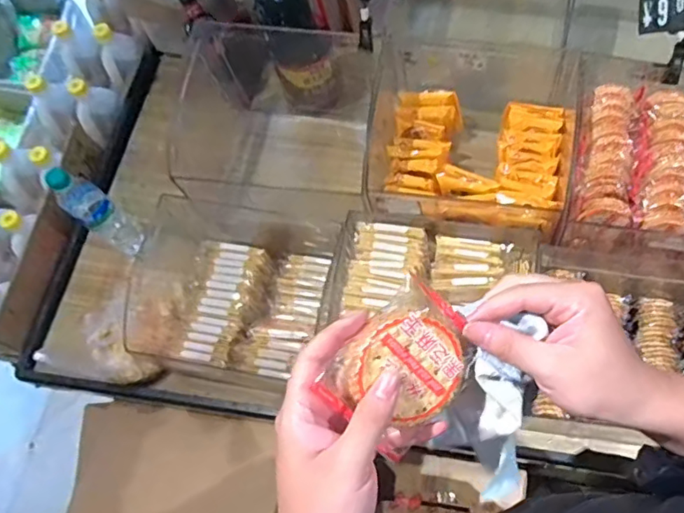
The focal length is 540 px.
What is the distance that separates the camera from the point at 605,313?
322 millimetres

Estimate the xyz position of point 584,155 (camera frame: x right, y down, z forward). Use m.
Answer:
(0.361, -0.150, 0.766)

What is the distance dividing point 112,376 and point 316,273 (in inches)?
14.90

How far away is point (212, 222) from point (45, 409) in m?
1.13

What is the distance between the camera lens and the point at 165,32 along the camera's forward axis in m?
1.31

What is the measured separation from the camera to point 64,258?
3.737 feet

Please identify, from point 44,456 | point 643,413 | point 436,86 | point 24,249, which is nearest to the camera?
point 643,413

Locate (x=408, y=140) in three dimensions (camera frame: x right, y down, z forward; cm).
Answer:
(11.9, -18.9, 92.2)

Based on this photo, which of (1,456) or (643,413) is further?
(1,456)

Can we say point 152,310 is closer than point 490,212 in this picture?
No

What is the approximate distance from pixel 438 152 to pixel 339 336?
0.62 m

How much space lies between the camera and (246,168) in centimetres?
108.3

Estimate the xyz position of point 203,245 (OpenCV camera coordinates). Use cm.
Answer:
(-23.7, -1.2, 104.7)

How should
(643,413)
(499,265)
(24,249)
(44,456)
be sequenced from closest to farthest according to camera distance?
(643,413), (499,265), (24,249), (44,456)

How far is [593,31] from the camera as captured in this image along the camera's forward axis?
3.513 feet

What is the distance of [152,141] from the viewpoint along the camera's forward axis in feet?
4.15

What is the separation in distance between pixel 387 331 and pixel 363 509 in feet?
0.35

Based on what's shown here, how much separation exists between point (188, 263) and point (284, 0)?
0.49m

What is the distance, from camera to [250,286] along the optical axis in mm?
995

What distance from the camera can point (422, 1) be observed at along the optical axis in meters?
1.18

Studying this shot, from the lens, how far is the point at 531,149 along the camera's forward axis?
87.8cm

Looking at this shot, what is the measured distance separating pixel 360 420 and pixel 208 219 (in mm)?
767

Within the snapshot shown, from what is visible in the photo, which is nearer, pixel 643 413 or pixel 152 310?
pixel 643 413
